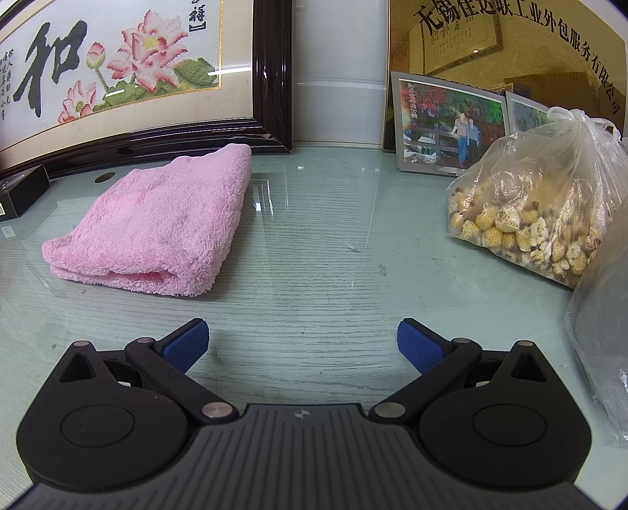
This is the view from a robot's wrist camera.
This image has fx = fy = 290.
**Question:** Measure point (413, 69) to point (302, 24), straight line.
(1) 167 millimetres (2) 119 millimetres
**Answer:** (1)

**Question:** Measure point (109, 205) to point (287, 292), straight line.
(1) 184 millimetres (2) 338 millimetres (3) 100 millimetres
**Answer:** (1)

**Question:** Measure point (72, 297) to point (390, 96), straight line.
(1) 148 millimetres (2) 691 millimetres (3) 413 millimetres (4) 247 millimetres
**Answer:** (3)

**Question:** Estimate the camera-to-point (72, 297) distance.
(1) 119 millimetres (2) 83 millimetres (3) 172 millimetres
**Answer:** (3)

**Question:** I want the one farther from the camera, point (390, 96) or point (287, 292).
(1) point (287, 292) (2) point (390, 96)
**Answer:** (2)

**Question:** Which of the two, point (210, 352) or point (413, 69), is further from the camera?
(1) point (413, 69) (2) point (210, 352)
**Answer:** (1)

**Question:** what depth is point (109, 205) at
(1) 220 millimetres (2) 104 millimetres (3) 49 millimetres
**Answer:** (1)

